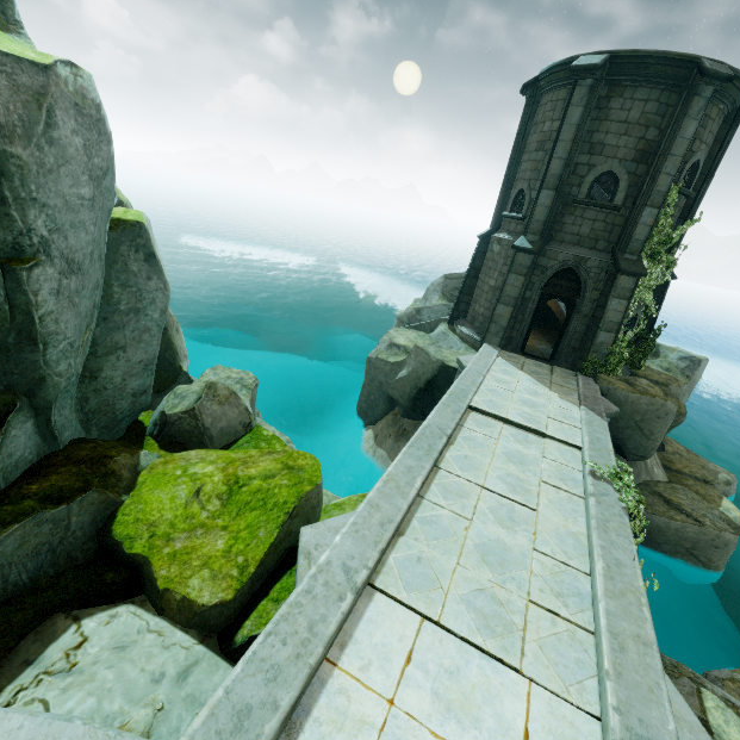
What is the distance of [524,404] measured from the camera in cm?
1080

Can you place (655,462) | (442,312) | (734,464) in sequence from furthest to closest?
1. (734,464)
2. (442,312)
3. (655,462)

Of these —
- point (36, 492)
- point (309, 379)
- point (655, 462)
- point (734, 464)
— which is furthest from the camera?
point (734, 464)

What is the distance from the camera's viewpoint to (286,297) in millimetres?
68424

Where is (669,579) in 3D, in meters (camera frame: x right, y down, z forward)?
(11.57, 8.11, 14.71)

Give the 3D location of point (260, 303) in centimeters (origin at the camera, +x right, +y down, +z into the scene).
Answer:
(-1896, -1155, 6601)

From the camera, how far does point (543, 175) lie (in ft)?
44.4

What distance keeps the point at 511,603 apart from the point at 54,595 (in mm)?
5874

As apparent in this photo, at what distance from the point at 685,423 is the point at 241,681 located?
58.3m

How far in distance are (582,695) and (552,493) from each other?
3.64 metres

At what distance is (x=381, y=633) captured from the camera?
450cm

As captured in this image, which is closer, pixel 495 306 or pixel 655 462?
pixel 495 306

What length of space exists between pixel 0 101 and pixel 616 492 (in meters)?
10.8

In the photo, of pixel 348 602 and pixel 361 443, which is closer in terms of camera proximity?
pixel 348 602

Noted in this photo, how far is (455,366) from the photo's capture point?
14009mm

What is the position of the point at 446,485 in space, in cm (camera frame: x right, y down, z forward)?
(142, 216, 712)

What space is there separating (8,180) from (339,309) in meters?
63.1

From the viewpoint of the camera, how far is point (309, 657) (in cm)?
393

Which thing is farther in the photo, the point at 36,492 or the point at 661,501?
the point at 661,501

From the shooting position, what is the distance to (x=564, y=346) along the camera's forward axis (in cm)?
1459

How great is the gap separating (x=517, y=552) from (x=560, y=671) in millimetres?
1659

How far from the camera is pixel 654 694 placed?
421 centimetres

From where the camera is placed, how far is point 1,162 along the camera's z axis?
13.2 feet
